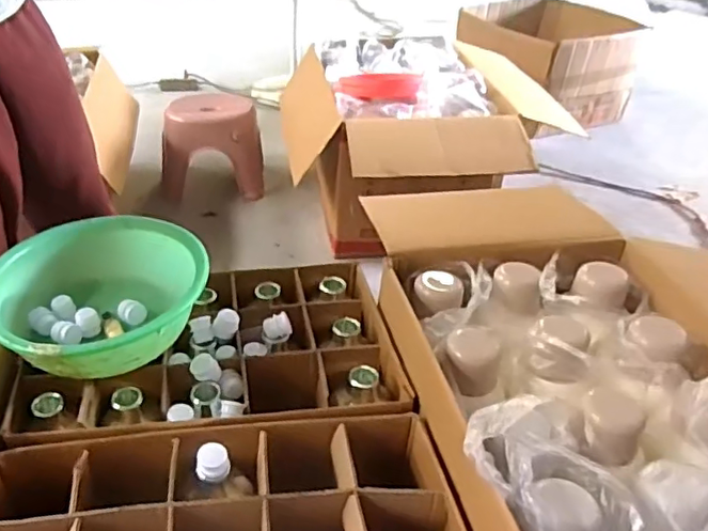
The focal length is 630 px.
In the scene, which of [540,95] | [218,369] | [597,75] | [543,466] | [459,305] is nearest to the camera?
[543,466]

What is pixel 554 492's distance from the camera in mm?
756

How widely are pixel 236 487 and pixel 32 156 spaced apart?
705mm

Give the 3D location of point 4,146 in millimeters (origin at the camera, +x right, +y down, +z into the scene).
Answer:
(-598, -205, 1002)

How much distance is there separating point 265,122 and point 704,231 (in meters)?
1.627

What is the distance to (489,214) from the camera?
1232 mm

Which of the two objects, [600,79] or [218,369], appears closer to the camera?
[218,369]

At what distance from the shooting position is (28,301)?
1.000 metres

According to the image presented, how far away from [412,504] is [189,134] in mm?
1538

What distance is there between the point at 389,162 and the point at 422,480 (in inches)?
32.95

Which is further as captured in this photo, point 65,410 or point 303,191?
point 303,191

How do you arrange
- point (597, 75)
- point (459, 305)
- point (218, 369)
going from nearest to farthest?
point (218, 369) → point (459, 305) → point (597, 75)

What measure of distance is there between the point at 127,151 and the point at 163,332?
41.00 inches

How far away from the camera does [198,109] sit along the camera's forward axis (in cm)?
203.2

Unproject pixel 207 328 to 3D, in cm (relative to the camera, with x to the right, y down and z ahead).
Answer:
(-24.2, 10.4, 100.8)

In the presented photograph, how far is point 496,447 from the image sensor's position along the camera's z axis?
0.762 metres

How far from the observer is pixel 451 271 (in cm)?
111.8

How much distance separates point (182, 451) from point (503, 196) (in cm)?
76.7

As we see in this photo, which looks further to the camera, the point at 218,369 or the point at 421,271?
the point at 421,271

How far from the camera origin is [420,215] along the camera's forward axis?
124.2 centimetres

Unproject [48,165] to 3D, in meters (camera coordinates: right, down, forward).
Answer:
(-0.570, -0.189, 1.103)

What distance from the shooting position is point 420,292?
1076 millimetres

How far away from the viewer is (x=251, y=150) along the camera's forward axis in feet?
6.793
